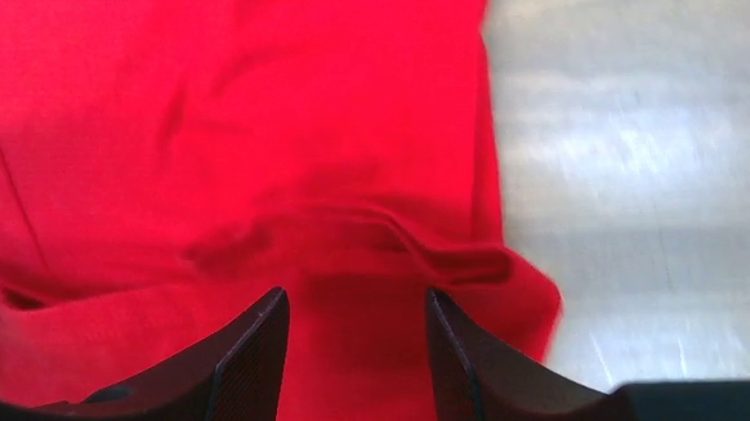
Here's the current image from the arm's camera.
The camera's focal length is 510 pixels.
In the left-right direction, the red cloth at pixel (214, 112) is displaced from the claw by 4.9 centimeters to the left.
The distance from the camera to the red cloth at pixel (214, 112) is 17.4 centimeters.
